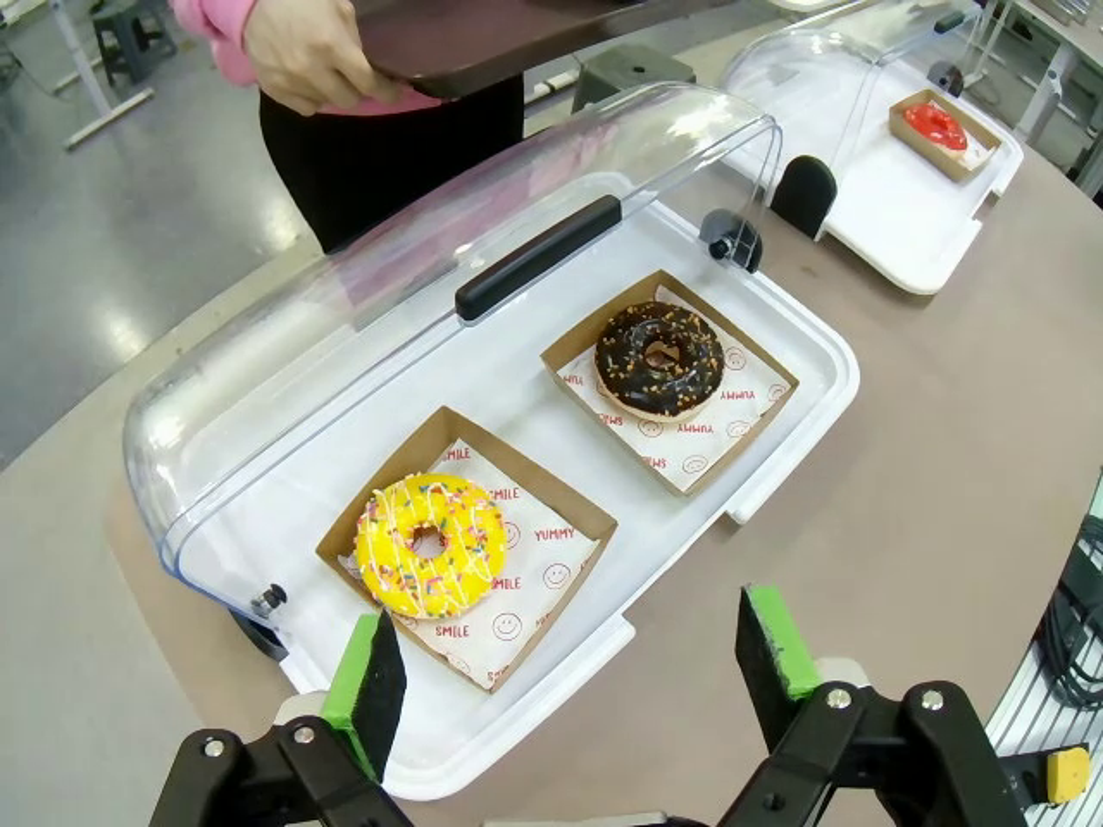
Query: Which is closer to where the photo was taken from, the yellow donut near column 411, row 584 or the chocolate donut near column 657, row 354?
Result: The yellow donut.
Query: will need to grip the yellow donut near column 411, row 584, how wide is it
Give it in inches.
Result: 3.6in.
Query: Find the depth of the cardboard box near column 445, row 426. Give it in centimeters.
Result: 41.2cm.
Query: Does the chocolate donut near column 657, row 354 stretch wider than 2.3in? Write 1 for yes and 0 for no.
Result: 1
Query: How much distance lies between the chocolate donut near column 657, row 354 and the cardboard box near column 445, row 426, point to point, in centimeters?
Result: 15.7cm.
